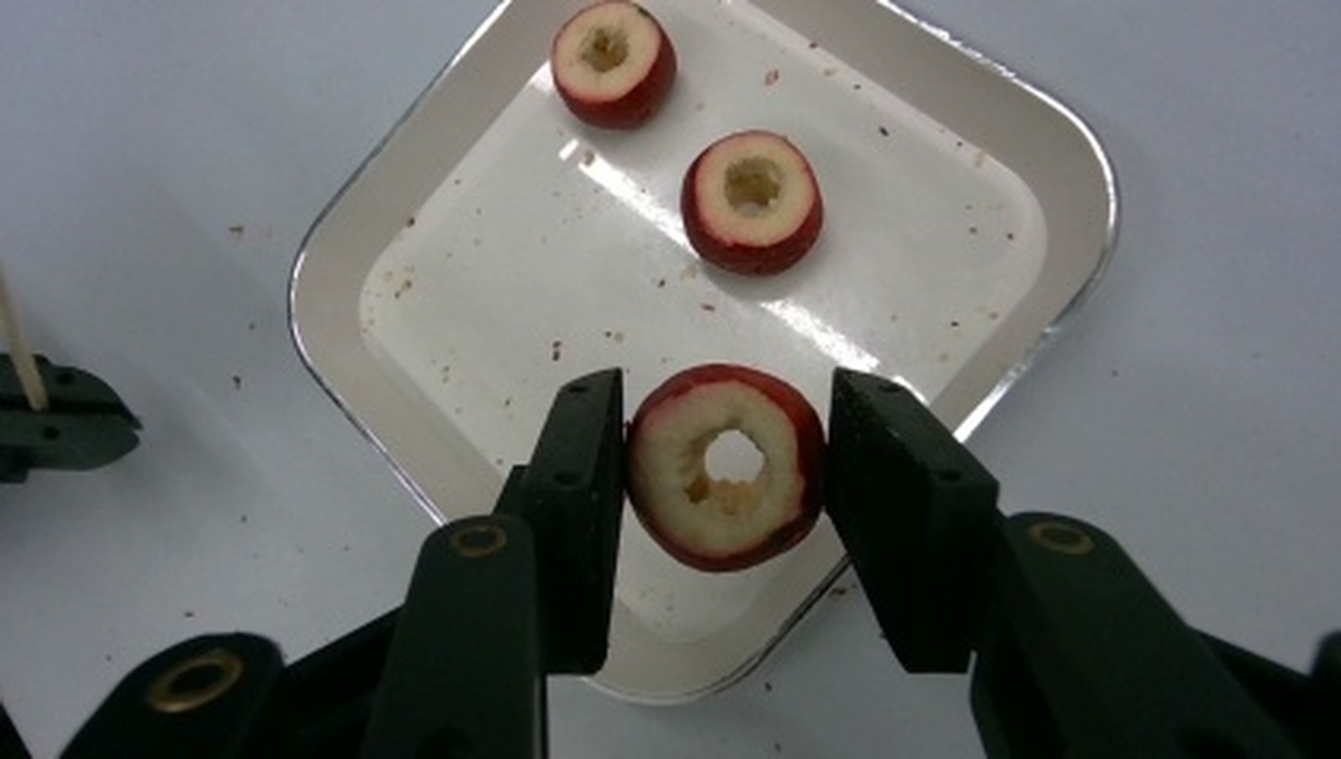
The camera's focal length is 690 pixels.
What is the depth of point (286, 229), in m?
0.202
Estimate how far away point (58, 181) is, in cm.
23.0
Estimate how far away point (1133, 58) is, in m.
0.151
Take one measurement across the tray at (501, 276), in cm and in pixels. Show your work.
Actual span ≈ 18.7 cm
Edge pixels: (293, 291), (1104, 158)
Span in the image = √((1104 - 293)² + (291 - 158)²) = 822 px
